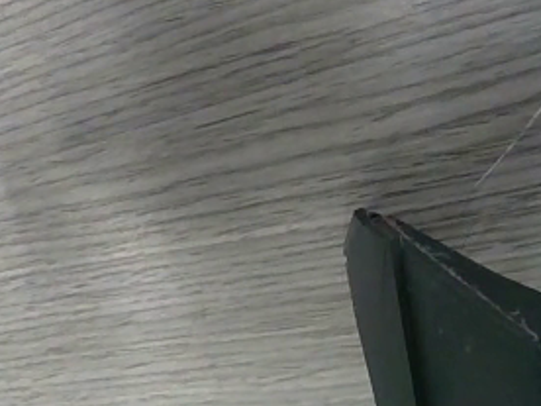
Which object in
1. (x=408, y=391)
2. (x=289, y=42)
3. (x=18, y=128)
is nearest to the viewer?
(x=408, y=391)

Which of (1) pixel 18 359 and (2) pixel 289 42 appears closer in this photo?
(2) pixel 289 42

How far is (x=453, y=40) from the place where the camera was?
14.3cm

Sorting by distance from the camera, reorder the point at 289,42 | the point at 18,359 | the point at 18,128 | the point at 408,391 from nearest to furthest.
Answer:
the point at 408,391, the point at 289,42, the point at 18,128, the point at 18,359

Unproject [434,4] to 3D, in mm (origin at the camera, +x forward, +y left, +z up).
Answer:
(142, -29, 36)

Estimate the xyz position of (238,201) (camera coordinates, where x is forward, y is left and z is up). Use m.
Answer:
(0.163, 0.007, 0.001)

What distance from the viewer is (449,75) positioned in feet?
0.48

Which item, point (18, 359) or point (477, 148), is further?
point (18, 359)

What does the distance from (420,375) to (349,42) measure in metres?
0.06

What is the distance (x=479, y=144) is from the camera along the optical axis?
0.15 m

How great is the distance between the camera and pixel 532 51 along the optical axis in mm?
141

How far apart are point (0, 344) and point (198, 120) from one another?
0.271 ft

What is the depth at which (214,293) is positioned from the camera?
0.17m

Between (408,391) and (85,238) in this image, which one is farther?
(85,238)

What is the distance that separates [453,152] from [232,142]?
0.04 m

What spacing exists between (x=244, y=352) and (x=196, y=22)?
0.07 m

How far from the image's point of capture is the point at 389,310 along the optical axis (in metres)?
0.14

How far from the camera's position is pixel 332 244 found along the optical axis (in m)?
0.16

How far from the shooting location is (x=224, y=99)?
0.16m

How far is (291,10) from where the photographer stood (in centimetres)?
14.8

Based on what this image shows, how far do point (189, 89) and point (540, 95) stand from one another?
2.59 inches

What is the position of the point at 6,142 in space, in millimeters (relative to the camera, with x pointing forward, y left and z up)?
(174, 62, 14)
